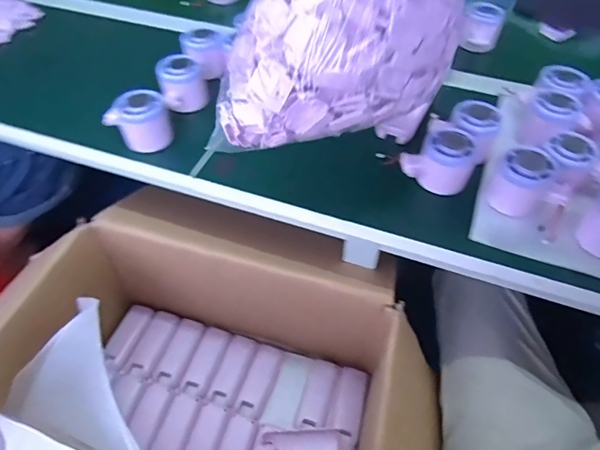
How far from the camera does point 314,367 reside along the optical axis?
654mm

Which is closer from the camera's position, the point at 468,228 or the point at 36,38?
the point at 468,228

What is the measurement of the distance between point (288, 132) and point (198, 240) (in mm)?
234

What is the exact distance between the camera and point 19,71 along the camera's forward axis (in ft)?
2.49

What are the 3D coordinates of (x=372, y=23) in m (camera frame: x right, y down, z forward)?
(0.056, -0.156, 0.341)

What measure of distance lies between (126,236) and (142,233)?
0.03 metres

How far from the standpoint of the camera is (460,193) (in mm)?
497

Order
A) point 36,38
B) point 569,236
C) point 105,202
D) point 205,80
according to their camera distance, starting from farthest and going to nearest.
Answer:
point 105,202, point 36,38, point 205,80, point 569,236

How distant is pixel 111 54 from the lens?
2.576 ft

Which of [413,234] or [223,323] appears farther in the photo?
[223,323]

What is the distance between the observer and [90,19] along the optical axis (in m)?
0.75

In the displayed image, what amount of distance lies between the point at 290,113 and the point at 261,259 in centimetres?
22.1

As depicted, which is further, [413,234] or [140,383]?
[140,383]

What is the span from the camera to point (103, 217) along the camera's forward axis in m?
0.58

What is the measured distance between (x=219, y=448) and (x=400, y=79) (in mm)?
495

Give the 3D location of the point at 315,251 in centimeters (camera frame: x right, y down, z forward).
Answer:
(2.0, 3.4, 56.5)

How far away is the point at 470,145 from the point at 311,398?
40.0cm

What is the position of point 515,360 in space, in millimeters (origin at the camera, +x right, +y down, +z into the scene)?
(262, 165, 535)

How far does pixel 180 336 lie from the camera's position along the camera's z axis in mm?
678

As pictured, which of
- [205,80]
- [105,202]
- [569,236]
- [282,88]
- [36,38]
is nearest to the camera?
[282,88]

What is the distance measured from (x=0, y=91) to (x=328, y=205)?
2.121ft

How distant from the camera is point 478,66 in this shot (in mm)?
712

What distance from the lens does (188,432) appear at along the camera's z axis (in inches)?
23.26
